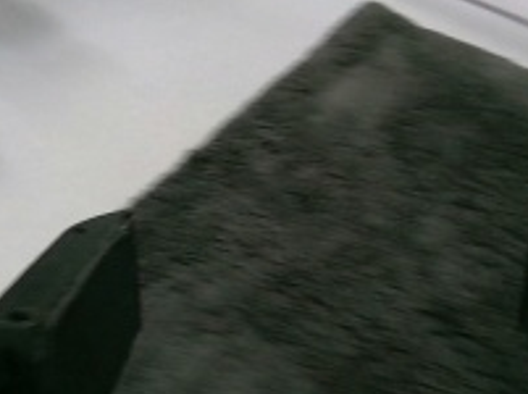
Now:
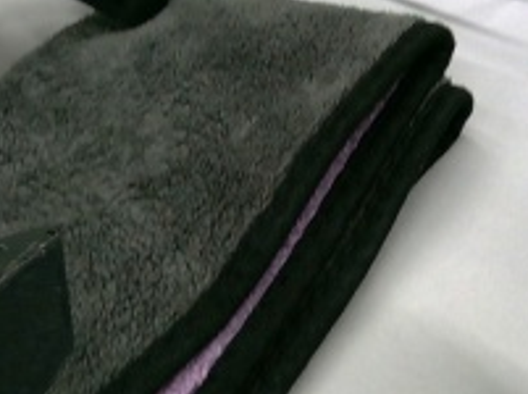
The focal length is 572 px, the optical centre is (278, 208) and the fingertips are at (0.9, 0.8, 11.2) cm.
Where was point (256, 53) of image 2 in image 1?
out of view
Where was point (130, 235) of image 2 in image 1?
[439, 383]
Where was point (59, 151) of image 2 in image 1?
[310, 247]
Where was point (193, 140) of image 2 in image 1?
[499, 263]
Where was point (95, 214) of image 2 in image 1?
[384, 345]
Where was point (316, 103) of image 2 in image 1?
out of view
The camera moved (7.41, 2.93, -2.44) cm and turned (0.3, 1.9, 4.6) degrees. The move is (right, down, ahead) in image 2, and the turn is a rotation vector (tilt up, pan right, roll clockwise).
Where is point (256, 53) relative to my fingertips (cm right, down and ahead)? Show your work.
Match in image 1: out of view, so can't triangulate
Depth by eye ≈ 17.9 cm
Right of the camera = (x − centre x) × depth ÷ focal length = (256 − 278) × 17.9 ÷ 572 = -0.7 cm
Down from the camera = (y − centre y) × depth ÷ focal length = (53 − 208) × 17.9 ÷ 572 = -4.9 cm
Offset = (right, down, depth) − fingertips = (-0.7, -4.9, 17.9) − (0.9, 0.8, 11.2) = (-1.6, -5.7, 6.7) cm
Between the fingers? no
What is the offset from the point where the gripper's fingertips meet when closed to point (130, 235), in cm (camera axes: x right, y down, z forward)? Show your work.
Match in image 1: (439, 383)
Lens distortion: small
Corrected for the turn = (439, 383) rotated by (-0.3, -1.9, -4.6) degrees = (432, 372)
Shift in x = 432 − 130 = 302 px
Pixels from centre = 432 − 278 = 154 px
Depth = (focal length × move right − pixels from centre × move ahead) ÷ shift = (572 × 7.41 − 154 × (-2.44)) ÷ 302 = (4238.52 − (-375.76)) ÷ 302 = 4614.28 ÷ 302 = 15.3 cm
Right of the camera = (x − centre x) × depth ÷ focal length = (130 − 278) × 15.3 ÷ 572 = -4.0 cm
Down from the camera = (y − centre y) × depth ÷ focal length = (235 − 208) × 15.3 ÷ 572 = 0.7 cm
Offset = (right, down, depth) − fingertips = (-4.0, 0.7, 15.3) − (0.9, 0.8, 11.2) = (-4.9, -0.1, 4.1) cm
Between the fingers? no
